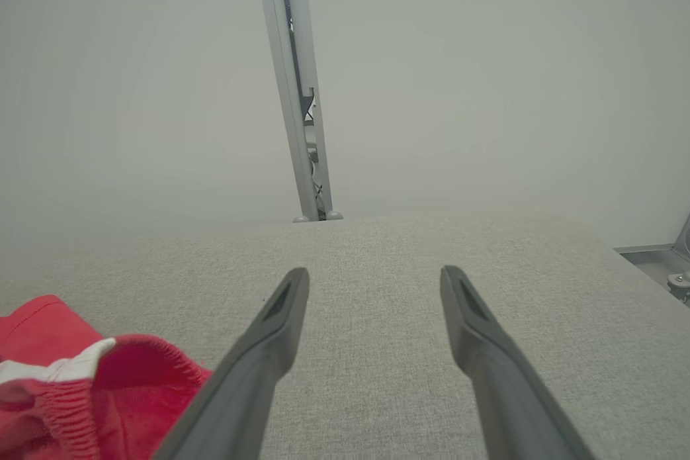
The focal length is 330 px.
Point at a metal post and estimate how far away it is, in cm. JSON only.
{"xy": [297, 116], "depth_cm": 64.9}
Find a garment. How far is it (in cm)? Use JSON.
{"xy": [47, 380], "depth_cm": 12.2}
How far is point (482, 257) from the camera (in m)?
0.345
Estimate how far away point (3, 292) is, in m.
0.324
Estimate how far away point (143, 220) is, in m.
0.715
